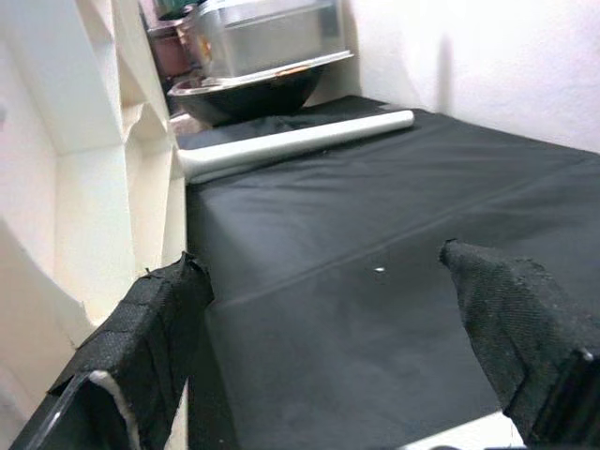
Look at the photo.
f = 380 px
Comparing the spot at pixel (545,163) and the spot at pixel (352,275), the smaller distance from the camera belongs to the spot at pixel (352,275).
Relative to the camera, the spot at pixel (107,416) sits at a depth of 2.4 inches.
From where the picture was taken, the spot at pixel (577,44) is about 20.2 inches away.
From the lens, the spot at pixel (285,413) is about 9.8 inches away.
